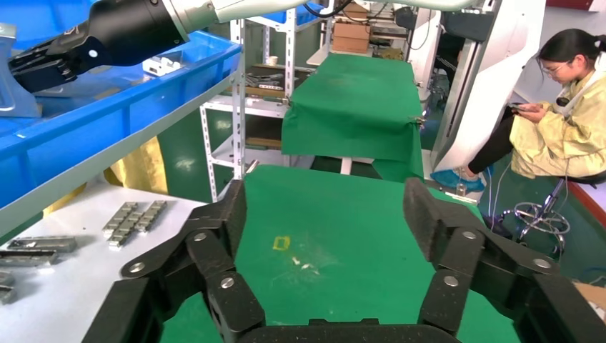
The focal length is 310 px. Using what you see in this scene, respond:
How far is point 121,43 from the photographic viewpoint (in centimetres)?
31.7

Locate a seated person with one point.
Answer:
[557, 121]

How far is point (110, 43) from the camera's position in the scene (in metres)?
0.314

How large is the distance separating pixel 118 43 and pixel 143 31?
28 mm

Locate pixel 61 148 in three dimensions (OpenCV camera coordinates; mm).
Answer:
(-198, -22, 252)

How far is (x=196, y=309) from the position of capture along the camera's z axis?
0.411 metres

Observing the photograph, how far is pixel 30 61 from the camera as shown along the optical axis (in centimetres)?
30.5

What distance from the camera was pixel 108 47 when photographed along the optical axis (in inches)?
12.42

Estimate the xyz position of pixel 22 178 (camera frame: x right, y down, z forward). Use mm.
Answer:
(-208, 2, 228)

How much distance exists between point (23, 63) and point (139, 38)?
112 millimetres

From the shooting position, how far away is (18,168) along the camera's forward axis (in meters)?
0.223

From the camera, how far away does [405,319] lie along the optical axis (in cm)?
44.3

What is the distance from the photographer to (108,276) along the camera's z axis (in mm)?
553
